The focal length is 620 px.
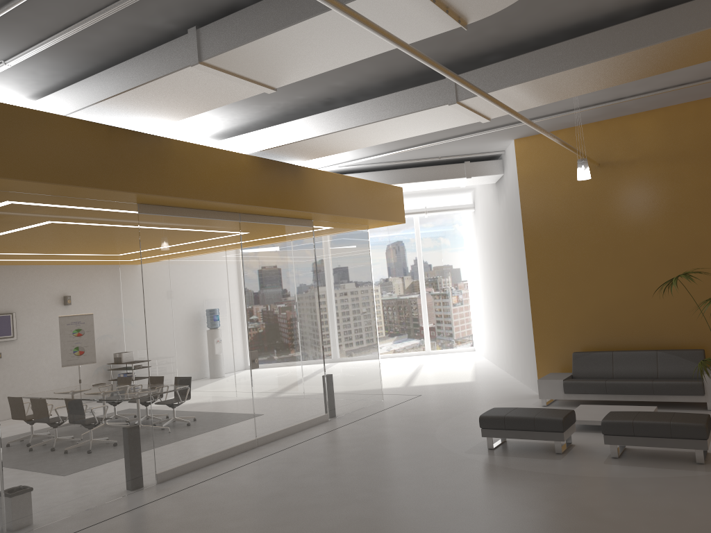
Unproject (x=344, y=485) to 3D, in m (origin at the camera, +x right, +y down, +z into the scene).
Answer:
(-0.12, 2.30, 6.47)

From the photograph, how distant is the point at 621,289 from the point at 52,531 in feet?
28.0

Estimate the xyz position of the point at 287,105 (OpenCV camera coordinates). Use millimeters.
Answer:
(-885, -2080, 7967)

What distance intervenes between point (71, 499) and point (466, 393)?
23.4 feet

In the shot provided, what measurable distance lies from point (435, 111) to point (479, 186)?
837cm

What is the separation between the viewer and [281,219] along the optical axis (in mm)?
9491

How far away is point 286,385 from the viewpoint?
9217 mm

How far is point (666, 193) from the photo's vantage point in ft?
31.5

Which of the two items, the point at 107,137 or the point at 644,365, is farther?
the point at 644,365

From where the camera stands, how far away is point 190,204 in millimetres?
7661

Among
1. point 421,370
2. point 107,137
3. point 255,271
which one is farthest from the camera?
point 421,370

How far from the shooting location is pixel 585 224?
10.3 m

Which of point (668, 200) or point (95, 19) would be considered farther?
point (668, 200)

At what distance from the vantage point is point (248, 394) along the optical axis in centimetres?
854

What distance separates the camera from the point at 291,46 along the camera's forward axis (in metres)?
5.17

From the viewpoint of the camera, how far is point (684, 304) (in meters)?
9.47

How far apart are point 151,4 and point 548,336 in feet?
26.9

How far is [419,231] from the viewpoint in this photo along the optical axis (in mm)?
18963

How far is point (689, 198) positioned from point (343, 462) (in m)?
6.58

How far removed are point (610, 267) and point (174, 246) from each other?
6.85m

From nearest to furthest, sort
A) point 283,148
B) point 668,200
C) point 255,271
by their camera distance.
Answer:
point 283,148 → point 255,271 → point 668,200

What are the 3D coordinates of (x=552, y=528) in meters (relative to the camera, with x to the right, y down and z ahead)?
(1.56, 2.08, 4.89)
